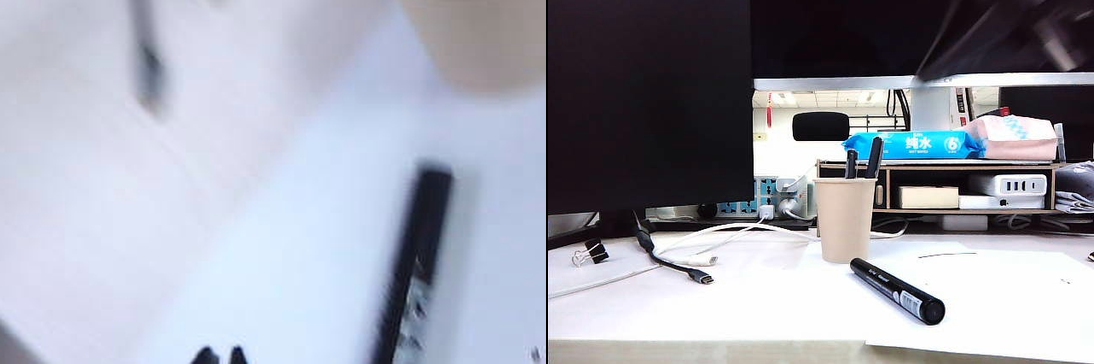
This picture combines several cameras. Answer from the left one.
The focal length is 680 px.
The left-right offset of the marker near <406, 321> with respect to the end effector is 48mm right.
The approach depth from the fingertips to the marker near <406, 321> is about 107mm.
